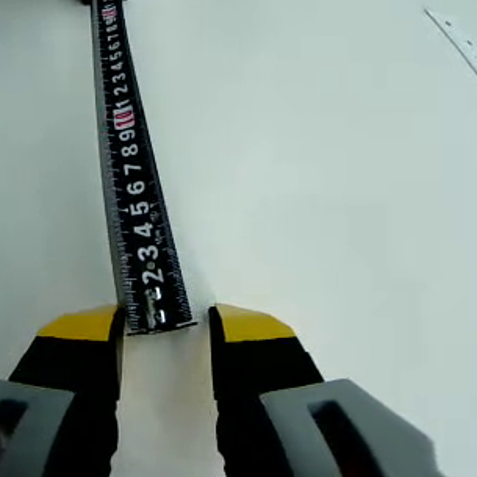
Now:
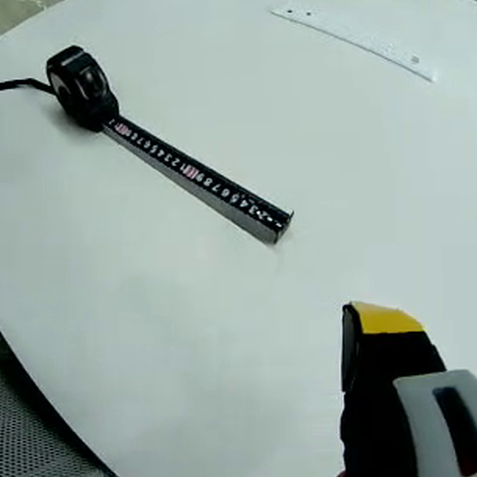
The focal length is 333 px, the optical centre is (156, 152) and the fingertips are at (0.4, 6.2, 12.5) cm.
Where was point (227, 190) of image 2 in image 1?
[136, 167]
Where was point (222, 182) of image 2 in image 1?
[142, 152]
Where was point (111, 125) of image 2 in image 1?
[102, 3]
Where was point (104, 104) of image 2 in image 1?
out of view
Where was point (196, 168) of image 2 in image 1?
[134, 115]
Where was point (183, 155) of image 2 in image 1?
[135, 88]
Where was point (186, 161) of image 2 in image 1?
[132, 98]
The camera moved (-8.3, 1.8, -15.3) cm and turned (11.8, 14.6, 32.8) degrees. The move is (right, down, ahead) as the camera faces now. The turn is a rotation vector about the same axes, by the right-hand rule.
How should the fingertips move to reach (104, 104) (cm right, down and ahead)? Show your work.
Match in image 1: out of view, so can't triangulate
Depth by eye: about 36.2 cm
Right of the camera: about -5.8 cm
Down from the camera: about -5.4 cm
Offset = (right, down, depth) - fingertips = (-5.8, -5.4, 36.2) - (0.4, 6.2, 12.5) = (-6.2, -11.6, 23.7) cm
Between the fingers? no
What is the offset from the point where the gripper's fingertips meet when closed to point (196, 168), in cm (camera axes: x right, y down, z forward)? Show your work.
Match in image 1: (134, 115)
Lens distortion: small
Corrected for the turn = (134, 115) rotated by (-11.8, -14.6, -32.8) degrees = (52, 224)
Disparity in x = 52 - 196 = -144 px
Pixels from centre = 52 - 156 = -104 px
Depth = (focal length * move right - pixels from centre * move ahead) / disparity = (333 * (-8.3) - (-104) * (-15.3)) / (-144) = (-2763.9 - 1591.2) / (-144) = -4355.1 / (-144) = 30.2 cm
Right of the camera = (x - centre x) * depth / focal length = (196 - 156) * 30.2 / 333 = 3.6 cm
Down from the camera = (y - centre y) * depth / focal length = (168 - 152) * 30.2 / 333 = 1.5 cm
Offset = (right, down, depth) - fingertips = (3.6, 1.5, 30.2) - (0.4, 6.2, 12.5) = (3.2, -4.7, 17.7) cm
Between the fingers? no
